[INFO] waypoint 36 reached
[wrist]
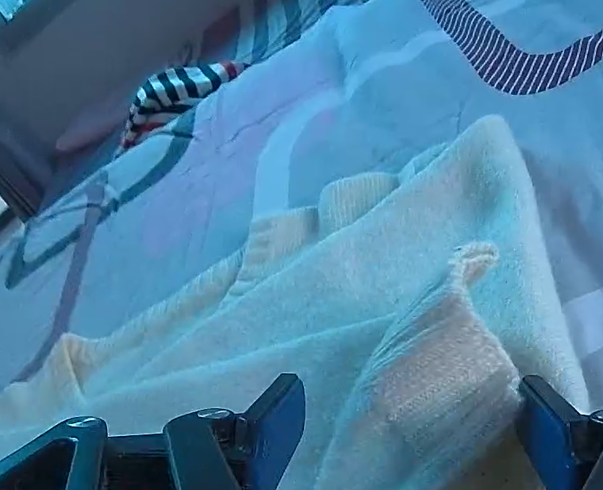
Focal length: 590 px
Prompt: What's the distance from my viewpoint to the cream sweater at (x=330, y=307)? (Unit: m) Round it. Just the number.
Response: 0.23

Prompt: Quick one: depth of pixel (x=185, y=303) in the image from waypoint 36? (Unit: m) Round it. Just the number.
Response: 0.31

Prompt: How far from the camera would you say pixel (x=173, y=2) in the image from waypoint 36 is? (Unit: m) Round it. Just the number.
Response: 1.89

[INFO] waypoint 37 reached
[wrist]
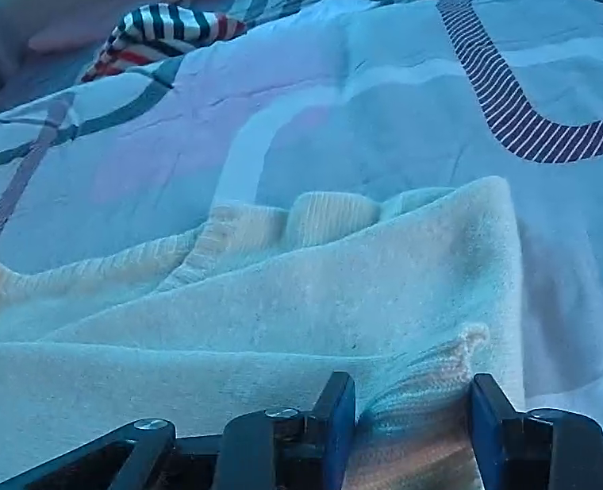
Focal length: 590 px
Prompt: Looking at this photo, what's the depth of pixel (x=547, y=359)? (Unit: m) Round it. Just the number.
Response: 0.19

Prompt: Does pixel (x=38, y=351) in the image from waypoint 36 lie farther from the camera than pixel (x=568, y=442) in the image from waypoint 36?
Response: yes

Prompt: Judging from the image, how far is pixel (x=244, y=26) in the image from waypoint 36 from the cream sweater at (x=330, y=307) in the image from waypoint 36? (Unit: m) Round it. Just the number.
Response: 1.61

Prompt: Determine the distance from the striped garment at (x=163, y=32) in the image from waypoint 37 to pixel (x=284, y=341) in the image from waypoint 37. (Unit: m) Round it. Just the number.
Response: 0.85

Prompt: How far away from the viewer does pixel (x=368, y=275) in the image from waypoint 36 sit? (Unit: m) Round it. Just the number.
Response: 0.23

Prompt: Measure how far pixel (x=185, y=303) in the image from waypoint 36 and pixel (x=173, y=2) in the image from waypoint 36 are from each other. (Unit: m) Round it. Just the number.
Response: 1.84

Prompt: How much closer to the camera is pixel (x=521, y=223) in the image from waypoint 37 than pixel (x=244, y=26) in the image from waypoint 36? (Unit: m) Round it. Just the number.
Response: 1.45

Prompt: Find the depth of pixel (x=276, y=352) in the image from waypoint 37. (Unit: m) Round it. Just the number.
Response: 0.21

